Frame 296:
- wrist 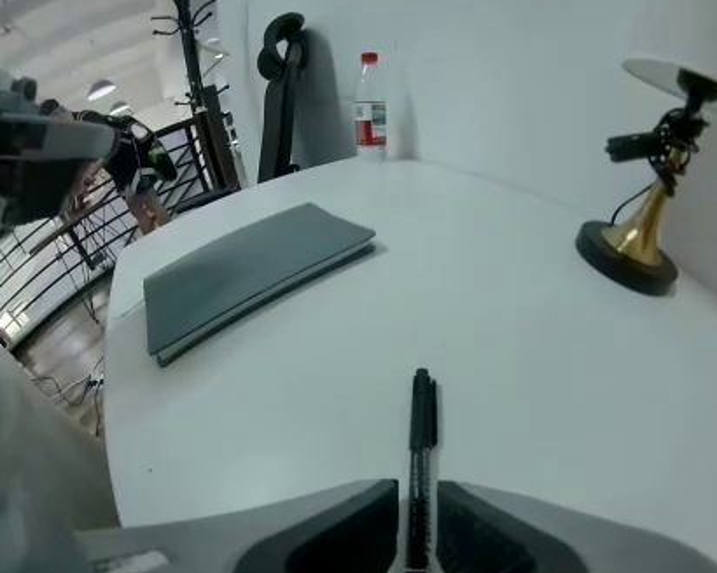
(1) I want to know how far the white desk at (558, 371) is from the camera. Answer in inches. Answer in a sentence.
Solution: The range from the camera to the white desk at (558, 371) is 5.3 in.
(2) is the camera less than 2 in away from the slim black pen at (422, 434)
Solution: no
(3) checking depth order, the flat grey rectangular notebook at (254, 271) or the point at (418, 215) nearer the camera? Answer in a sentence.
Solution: Of the flat grey rectangular notebook at (254, 271) and the point at (418, 215), nearest the camera position is the flat grey rectangular notebook at (254, 271).
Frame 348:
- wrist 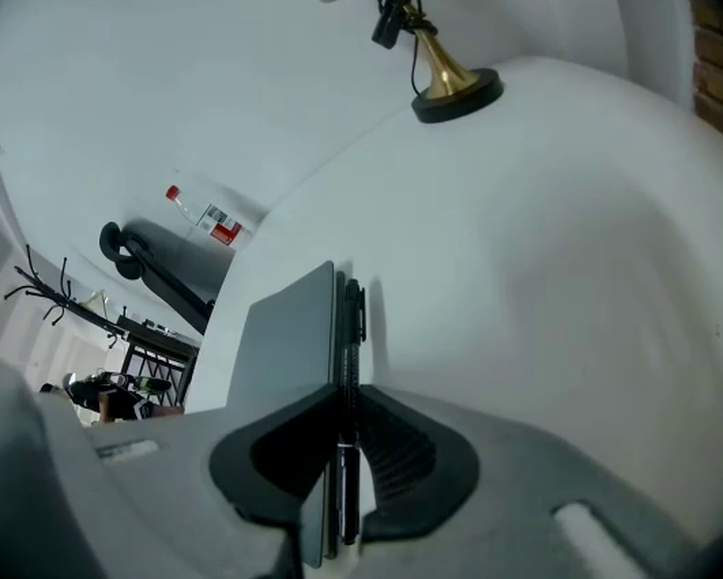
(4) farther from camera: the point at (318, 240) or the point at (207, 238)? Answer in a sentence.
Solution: Comparing the point at (318, 240) with the point at (207, 238), the object at greater depth is the point at (207, 238).
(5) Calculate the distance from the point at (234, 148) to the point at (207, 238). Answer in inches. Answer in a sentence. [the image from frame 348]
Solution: In the real scene, the point at (234, 148) and the point at (207, 238) are separated by 13.5 in, point to point.
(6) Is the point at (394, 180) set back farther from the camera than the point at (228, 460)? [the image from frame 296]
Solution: yes
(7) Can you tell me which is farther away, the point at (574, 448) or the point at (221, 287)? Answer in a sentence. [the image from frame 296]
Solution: Of the pair the point at (574, 448) and the point at (221, 287), the one farther out is the point at (221, 287).
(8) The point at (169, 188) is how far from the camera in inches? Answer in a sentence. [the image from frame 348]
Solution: The distance between the lens and the point at (169, 188) is 12.8 in.
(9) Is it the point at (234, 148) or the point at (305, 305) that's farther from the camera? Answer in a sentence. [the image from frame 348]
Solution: Depth comparison of the point at (234, 148) and the point at (305, 305): the farther is the point at (234, 148).
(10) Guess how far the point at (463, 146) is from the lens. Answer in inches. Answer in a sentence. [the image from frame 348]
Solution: The distance from the camera to the point at (463, 146) is 6.7 in.
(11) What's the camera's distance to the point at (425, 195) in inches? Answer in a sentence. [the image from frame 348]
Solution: The depth of the point at (425, 195) is 6.7 in.
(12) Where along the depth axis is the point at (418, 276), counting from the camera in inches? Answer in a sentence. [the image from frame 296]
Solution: Along the camera's viewing axis, the point at (418, 276) is 9.1 in out.
